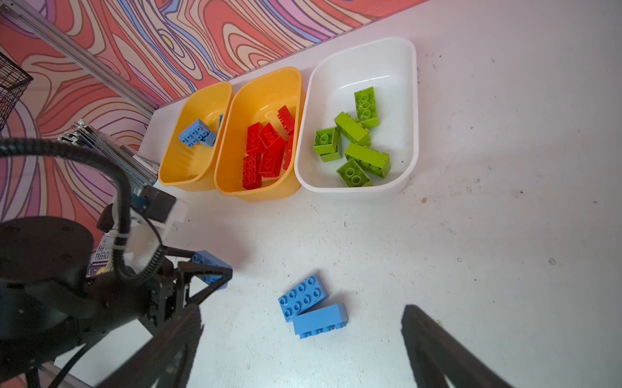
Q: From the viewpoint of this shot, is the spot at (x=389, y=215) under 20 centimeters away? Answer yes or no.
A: no
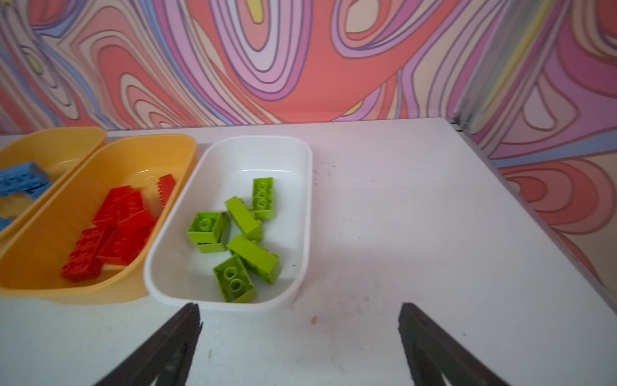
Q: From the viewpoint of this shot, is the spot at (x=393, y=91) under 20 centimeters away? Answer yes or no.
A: no
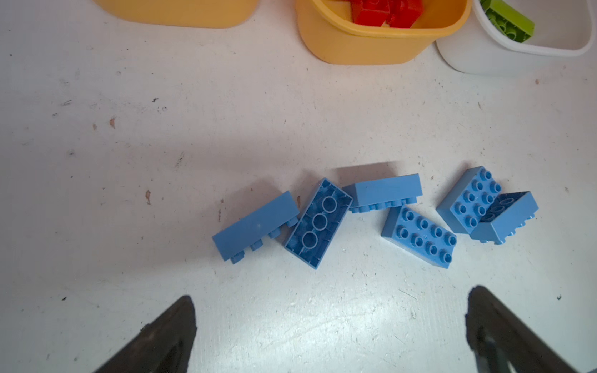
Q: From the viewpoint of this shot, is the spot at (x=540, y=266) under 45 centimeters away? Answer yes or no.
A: yes
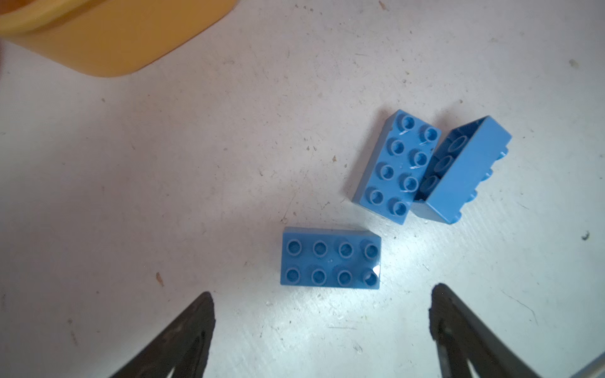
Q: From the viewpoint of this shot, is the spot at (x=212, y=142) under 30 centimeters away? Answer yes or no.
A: yes
